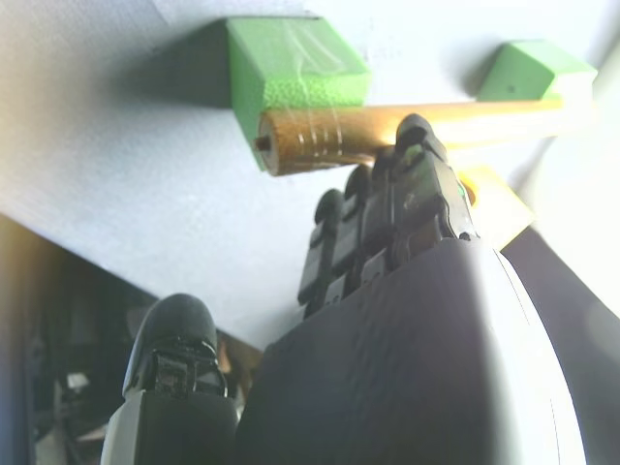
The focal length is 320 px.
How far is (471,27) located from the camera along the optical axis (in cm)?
25.9

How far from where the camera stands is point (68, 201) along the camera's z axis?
220 millimetres

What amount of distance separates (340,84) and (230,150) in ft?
0.410

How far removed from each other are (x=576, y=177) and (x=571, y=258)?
0.159 m

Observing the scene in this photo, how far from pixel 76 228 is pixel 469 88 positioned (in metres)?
0.366

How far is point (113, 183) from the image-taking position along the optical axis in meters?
0.226

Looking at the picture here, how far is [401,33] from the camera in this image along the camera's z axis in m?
0.235

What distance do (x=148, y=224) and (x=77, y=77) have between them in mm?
126

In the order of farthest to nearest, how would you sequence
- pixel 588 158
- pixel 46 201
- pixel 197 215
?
1. pixel 588 158
2. pixel 197 215
3. pixel 46 201

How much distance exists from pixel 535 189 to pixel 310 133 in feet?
1.924

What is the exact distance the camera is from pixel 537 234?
2.052 ft

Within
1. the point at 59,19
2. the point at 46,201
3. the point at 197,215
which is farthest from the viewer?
the point at 197,215

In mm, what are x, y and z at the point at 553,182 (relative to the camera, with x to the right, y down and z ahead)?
(381, -112, 545)

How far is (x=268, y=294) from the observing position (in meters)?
0.481

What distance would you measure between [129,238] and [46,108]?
0.124m

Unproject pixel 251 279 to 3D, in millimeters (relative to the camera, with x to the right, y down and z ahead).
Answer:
(-106, 42, 422)

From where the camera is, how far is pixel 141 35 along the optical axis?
0.165 metres

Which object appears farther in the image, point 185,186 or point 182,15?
point 185,186

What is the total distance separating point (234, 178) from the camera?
0.272m

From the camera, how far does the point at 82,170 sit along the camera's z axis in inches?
8.16

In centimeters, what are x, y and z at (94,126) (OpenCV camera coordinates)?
(-14.3, -7.3, 19.0)
